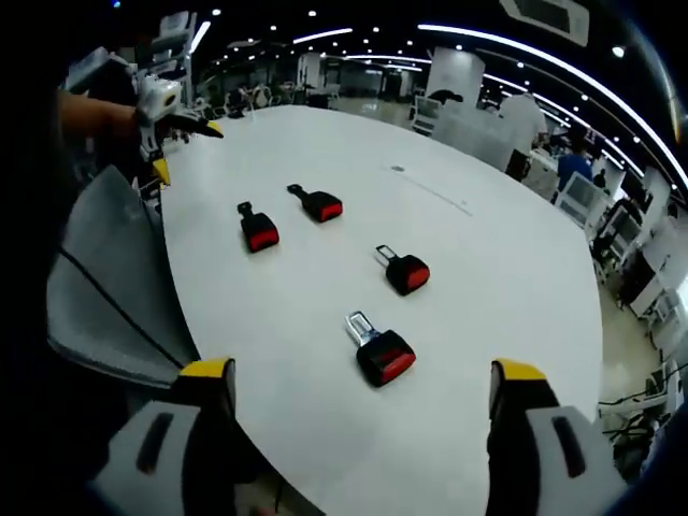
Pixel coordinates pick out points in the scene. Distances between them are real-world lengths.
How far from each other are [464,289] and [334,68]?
5.693 metres

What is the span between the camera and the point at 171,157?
2.175 ft

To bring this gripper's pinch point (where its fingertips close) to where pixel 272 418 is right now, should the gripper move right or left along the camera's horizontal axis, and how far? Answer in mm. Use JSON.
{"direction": "left", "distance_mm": 82}

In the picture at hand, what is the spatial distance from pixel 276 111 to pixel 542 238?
1719mm

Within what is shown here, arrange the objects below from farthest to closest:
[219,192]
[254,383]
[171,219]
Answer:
1. [219,192]
2. [171,219]
3. [254,383]

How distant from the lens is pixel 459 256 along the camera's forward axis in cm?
37.3

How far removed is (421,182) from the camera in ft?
1.889

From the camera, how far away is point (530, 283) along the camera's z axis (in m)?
0.348

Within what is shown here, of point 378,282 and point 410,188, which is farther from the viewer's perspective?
point 410,188

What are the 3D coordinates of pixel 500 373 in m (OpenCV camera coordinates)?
(0.067, 0.049, 0.077)

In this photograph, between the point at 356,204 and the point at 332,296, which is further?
the point at 356,204

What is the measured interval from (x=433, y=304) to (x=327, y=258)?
167 millimetres

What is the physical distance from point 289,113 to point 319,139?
0.753 meters

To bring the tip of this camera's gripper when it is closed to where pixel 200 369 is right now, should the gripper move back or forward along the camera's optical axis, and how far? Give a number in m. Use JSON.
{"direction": "back", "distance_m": 0.041}

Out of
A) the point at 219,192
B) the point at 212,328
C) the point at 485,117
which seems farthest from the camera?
the point at 485,117

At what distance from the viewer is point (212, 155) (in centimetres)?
64.1

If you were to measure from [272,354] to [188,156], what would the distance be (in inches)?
34.24

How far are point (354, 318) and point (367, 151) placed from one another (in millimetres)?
637

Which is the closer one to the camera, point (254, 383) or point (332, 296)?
point (254, 383)

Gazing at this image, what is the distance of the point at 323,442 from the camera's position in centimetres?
16.7

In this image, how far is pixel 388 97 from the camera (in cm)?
399.2

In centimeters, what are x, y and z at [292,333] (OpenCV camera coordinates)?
(-6.7, 8.1, 24.8)

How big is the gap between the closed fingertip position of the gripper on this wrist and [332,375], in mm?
112

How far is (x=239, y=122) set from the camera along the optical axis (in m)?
1.066

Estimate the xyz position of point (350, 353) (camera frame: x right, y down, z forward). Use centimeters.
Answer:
(0.0, 10.0, 23.9)

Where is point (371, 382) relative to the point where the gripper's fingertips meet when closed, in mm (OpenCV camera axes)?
(17, 64, 92)

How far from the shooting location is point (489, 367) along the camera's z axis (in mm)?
234
